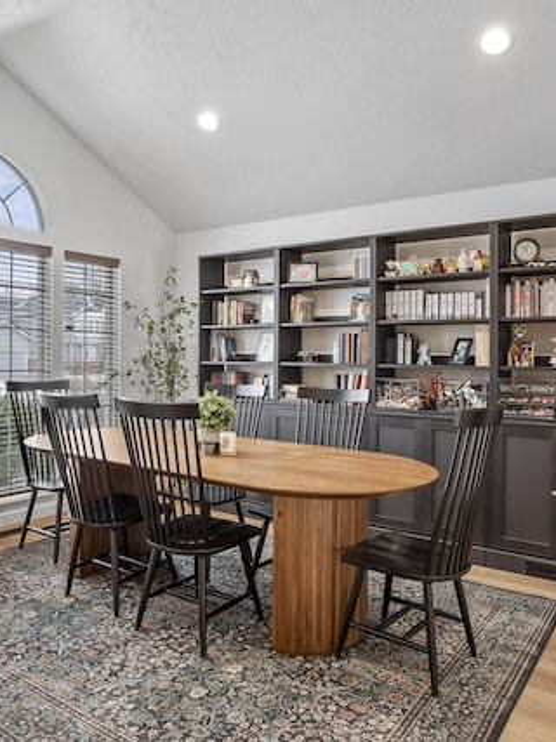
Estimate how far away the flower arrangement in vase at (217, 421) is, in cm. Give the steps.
Endpoints: (216, 389), (217, 453)
Real span: about 32.2 cm
Span in pixels = sqrt((217 - 216)^2 + (453 - 389)^2) = 64 px
Focal length: about 630 px
Depth = focal length * real span / span in pixels = 630 * 32.2 / 64 = 317.0 cm
